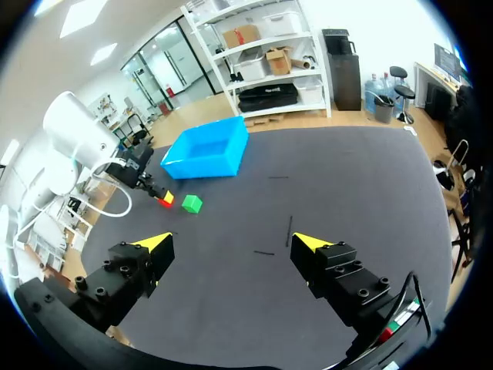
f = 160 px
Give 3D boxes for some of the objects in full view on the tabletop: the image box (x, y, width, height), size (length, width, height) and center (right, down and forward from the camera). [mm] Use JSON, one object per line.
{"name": "green cube", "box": [182, 194, 21, 20], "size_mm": [36, 34, 26], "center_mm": [-121, 47, 361]}

